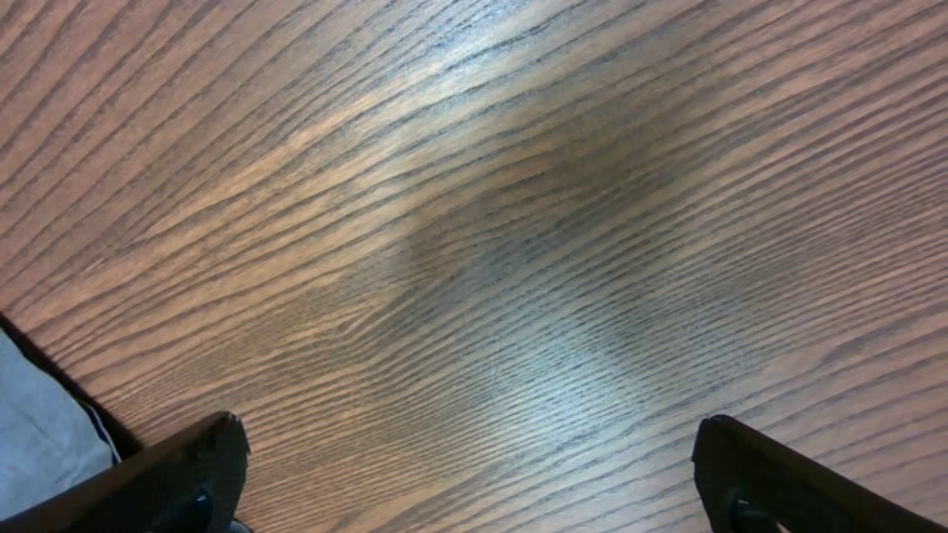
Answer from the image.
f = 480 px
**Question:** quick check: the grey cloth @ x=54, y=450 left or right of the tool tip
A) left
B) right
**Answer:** A)

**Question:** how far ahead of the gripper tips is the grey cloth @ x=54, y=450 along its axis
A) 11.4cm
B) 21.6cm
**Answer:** A)

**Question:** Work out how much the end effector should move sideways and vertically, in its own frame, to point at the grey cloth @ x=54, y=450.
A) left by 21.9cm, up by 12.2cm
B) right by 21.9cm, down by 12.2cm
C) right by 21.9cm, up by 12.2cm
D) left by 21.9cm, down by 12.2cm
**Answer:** D)

